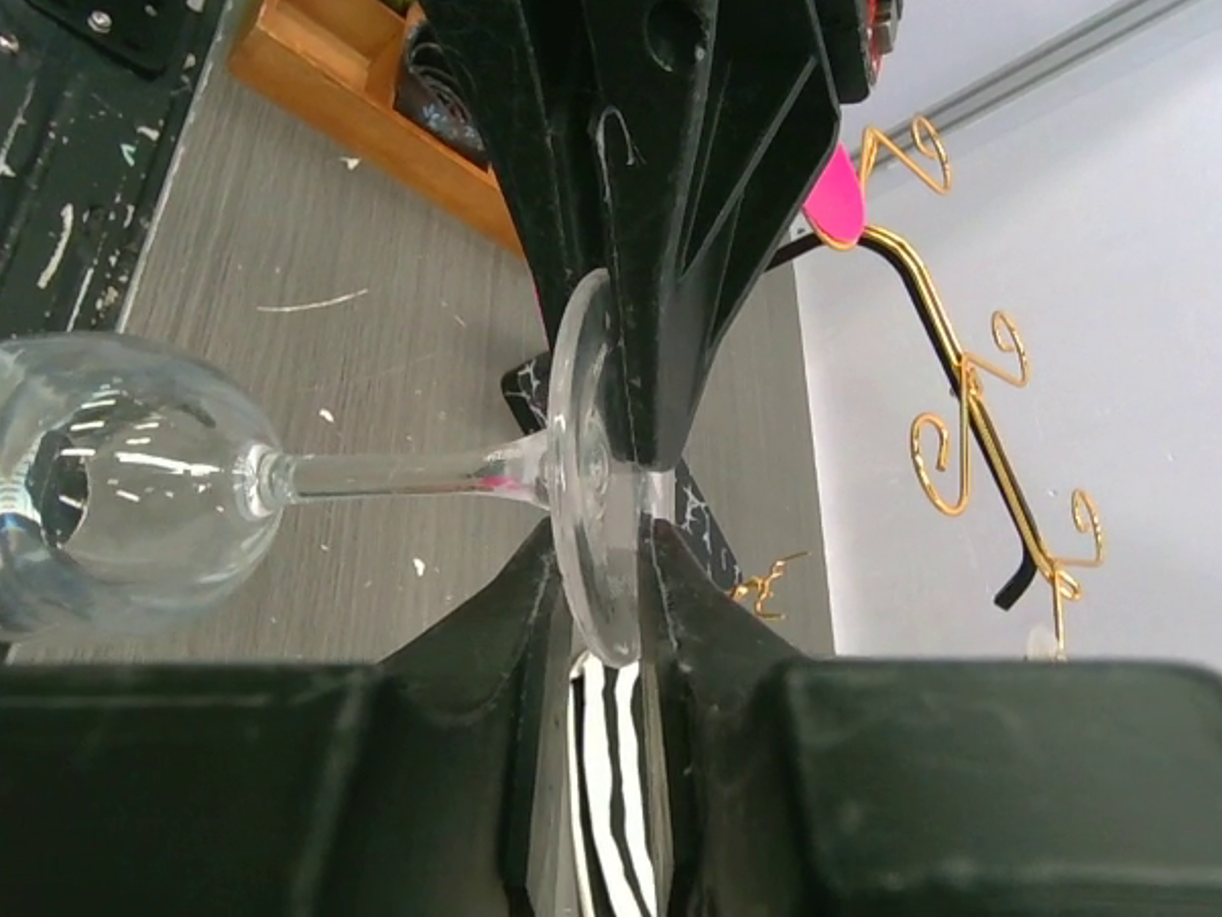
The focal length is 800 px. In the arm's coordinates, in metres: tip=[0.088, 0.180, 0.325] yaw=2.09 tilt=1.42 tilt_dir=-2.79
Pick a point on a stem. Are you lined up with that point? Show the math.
Stem: at (501, 470)
Where the gripper would land if lowered straight down: (603, 533)
Error right in the image: about -0.020 m
Error up in the image: about 0.009 m
Image right, in the arm's axes = (cos(yaw), sin(yaw)) = (cos(2.09), sin(2.09)) = (-0.496, 0.868)
Image up, in the arm's axes = (-sin(yaw), cos(yaw)) = (-0.868, -0.496)
Move = error right * image right + error up * image up = -0.020 * (-0.496, 0.868) + 0.009 * (-0.868, -0.496) = (0.002, -0.022) m
Goal = tip + move = (0.088, 0.180) + (0.002, -0.022) = (0.090, 0.158) m
Distance to move = sqrt(0.002^2 + (-0.022)^2) = 0.022 m
Lined up (within 0.02 m)? 0.022 >= 0.02, so no
